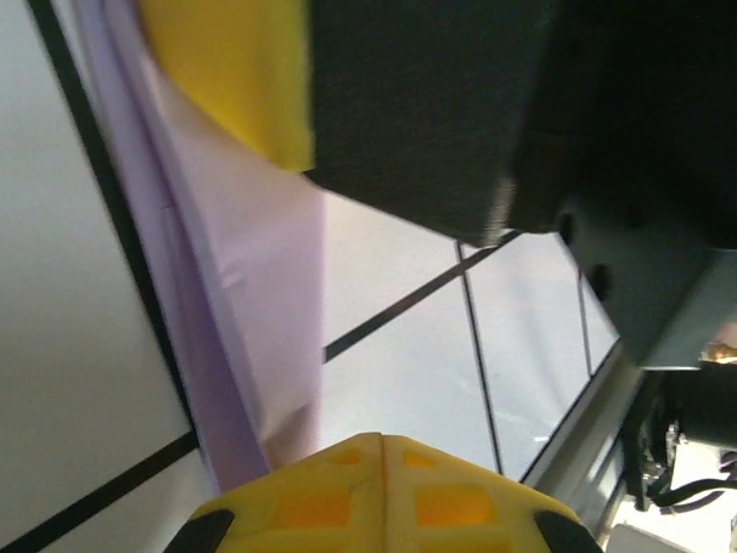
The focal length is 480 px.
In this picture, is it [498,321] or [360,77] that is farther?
[498,321]

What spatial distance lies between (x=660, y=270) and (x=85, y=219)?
0.296 ft

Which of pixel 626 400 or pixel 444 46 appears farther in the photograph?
pixel 626 400

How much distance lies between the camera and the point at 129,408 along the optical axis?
8.6 centimetres

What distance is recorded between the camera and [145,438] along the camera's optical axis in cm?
8.8

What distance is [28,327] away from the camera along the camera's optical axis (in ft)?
0.244

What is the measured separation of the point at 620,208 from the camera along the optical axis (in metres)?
0.076

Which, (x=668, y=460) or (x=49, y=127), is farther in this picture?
(x=668, y=460)

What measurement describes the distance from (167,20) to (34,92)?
2.4 centimetres

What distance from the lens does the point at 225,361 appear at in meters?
0.099

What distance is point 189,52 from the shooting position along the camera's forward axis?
3.06 inches

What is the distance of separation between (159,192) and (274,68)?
3.7cm

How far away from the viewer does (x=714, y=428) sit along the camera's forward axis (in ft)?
1.066

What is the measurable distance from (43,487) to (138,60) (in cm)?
7.4

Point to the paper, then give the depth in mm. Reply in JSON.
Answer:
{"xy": [257, 270], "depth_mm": 105}

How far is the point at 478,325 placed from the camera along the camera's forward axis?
0.172 meters

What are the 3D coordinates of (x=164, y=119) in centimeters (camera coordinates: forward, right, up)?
(8.9, -3.8, 2.9)

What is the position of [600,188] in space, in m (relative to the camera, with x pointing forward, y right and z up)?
(0.081, 0.039, 0.015)
